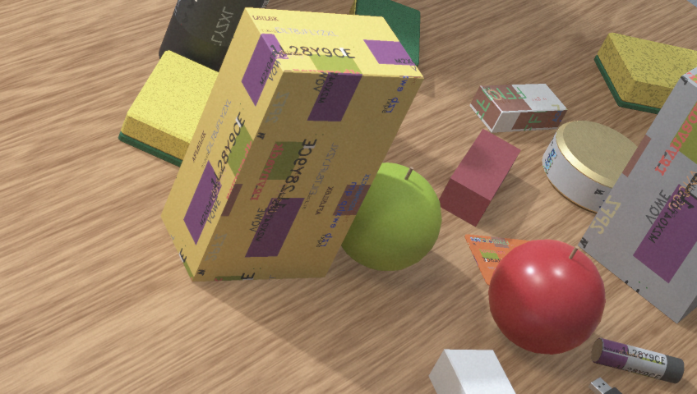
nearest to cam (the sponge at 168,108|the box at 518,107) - The sponge.
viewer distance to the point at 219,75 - 103 centimetres.
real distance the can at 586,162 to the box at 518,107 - 8 centimetres.
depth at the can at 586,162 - 129 centimetres.
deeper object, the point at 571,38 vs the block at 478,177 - The point at 571,38.
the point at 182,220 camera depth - 107 centimetres.
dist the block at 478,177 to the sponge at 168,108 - 24 centimetres.
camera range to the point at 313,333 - 107 centimetres.
